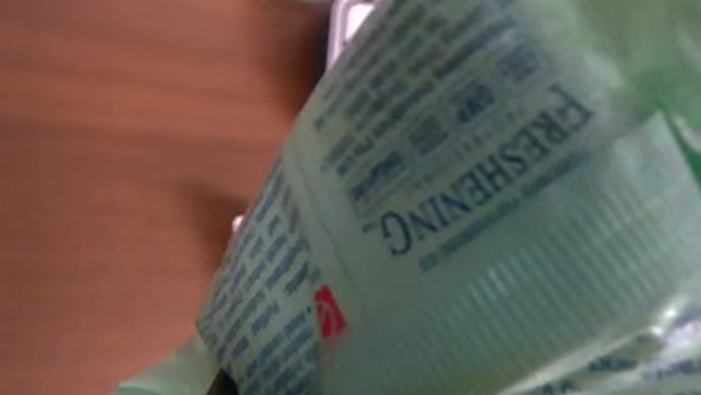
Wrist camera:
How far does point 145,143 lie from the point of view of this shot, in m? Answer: Roughly 0.430 meters.
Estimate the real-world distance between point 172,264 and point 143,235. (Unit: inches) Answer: Roughly 1.3 inches.
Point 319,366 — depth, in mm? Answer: Roughly 71 millimeters.
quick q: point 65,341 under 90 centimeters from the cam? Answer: Yep.
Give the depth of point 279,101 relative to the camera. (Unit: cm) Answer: Roughly 50.3 centimeters.
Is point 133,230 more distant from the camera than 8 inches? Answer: Yep.
